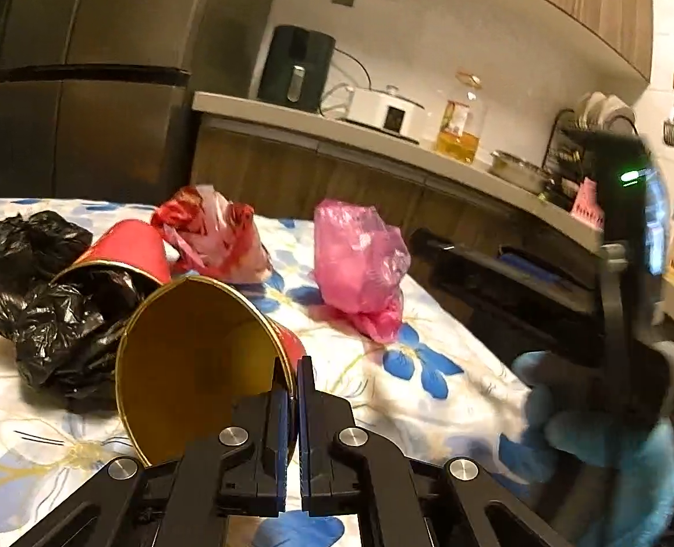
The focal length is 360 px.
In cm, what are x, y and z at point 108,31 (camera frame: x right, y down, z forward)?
(-52.9, -60.5, 57.6)

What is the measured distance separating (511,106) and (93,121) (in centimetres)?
155.3

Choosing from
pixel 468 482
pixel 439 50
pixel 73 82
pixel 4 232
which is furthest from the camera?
pixel 439 50

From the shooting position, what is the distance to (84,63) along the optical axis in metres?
0.606

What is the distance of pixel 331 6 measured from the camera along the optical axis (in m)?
1.137

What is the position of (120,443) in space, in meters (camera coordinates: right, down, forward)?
(-0.100, 0.081, 0.130)

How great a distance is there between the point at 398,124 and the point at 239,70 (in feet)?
1.900

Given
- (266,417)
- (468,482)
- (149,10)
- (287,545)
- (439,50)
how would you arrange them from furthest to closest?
(439,50) → (149,10) → (287,545) → (266,417) → (468,482)

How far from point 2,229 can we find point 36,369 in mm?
110

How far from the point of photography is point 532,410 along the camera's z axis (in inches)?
6.10

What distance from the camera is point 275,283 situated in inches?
12.52

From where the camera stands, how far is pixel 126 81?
2.112 ft

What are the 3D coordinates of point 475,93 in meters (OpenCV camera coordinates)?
(0.518, -0.645, 1.101)

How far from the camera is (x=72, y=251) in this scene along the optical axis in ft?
0.584

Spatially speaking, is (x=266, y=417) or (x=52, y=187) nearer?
(x=266, y=417)

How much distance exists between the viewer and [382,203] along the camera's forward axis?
92.5 cm

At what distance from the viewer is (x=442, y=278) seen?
15.3cm

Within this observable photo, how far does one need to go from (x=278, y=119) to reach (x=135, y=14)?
0.465 metres

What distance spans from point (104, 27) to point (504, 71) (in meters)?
1.480

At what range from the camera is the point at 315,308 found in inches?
11.64

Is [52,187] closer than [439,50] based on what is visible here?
Yes

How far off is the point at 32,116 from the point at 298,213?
84.7 centimetres

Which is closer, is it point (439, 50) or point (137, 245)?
point (137, 245)
